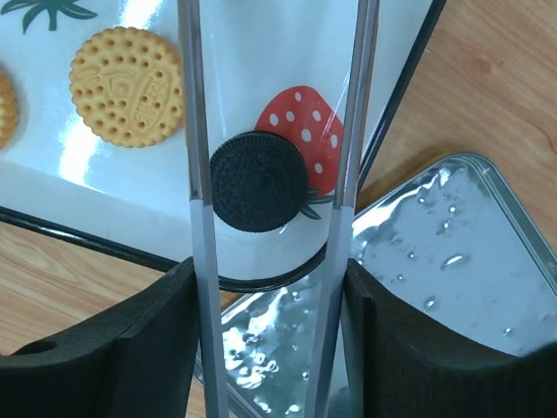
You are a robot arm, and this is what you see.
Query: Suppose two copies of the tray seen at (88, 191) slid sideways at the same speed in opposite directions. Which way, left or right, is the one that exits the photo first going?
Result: left
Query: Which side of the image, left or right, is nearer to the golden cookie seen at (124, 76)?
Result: left
